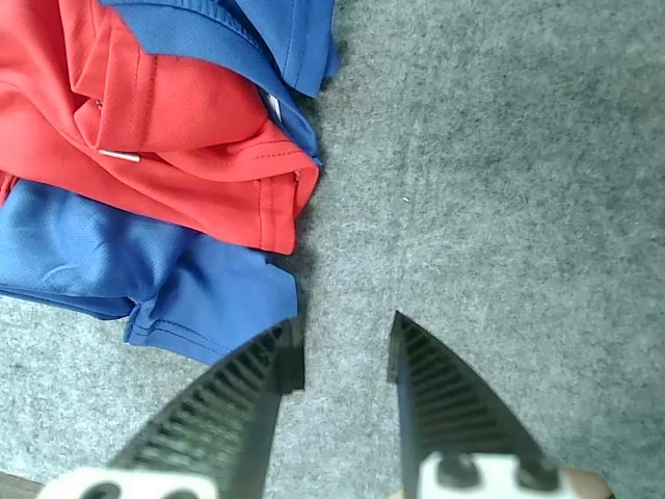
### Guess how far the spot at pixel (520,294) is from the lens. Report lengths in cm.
23.9

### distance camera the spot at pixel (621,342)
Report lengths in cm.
23.5

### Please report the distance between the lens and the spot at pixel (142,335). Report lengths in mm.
261

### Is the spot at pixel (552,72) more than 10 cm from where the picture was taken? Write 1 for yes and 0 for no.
1

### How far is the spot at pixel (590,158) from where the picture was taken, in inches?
8.8

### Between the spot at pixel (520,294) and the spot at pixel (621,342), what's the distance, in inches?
2.1

